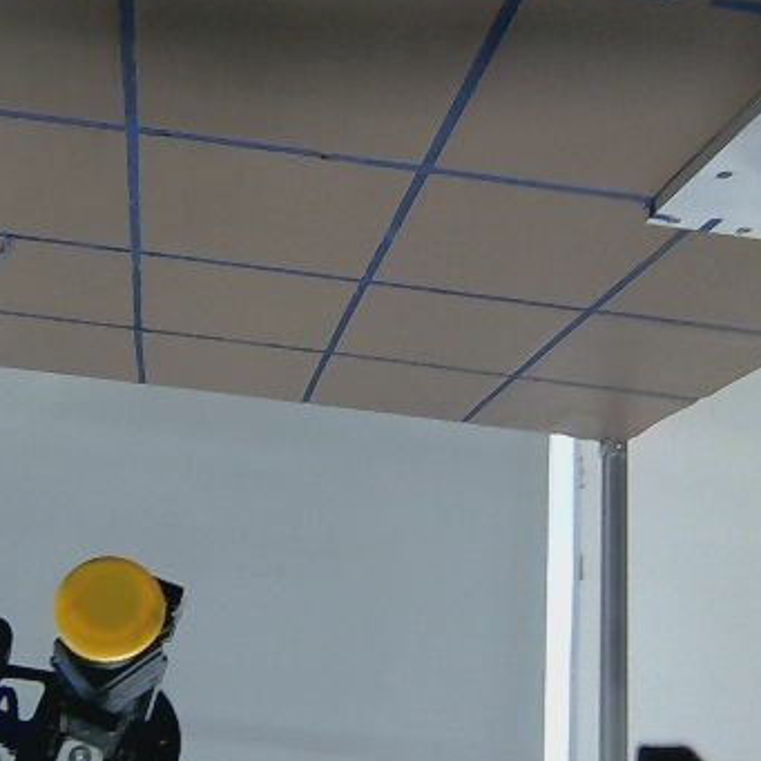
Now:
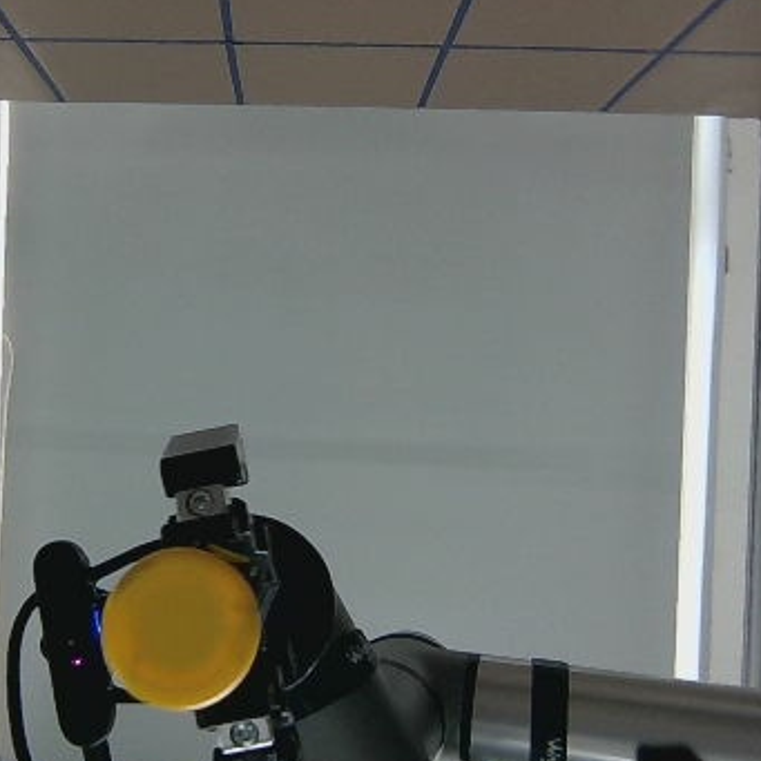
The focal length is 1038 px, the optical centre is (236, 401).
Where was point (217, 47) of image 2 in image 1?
[126, 332]
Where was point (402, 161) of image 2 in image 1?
[288, 449]
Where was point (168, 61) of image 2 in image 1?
[80, 338]
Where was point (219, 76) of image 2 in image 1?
[125, 356]
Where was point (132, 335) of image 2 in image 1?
[11, 593]
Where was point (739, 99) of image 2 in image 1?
[580, 422]
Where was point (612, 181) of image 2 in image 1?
[479, 486]
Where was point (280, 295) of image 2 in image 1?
[162, 565]
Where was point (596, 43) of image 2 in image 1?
[457, 363]
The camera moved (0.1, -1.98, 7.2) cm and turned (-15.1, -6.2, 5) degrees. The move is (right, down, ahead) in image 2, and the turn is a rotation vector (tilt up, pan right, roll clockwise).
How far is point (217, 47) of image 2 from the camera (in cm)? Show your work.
Match in image 1: (126, 332)
Lens distortion: small
Without the rotation = (126, 332) rotated by (15.1, 6.2, -5) degrees = (218, 53)
Disparity in y = 53 - 47 = 6 px, too small to triangulate
Depth ≈ 117.7 cm
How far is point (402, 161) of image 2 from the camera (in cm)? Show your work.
Match in image 1: (288, 449)
Lens distortion: small
Without the rotation = (288, 449) rotated by (15.1, 6.2, -5) degrees = (397, 161)
Disparity in x = 397 - 402 = -5 px, too small to triangulate
Depth ≈ 250.7 cm
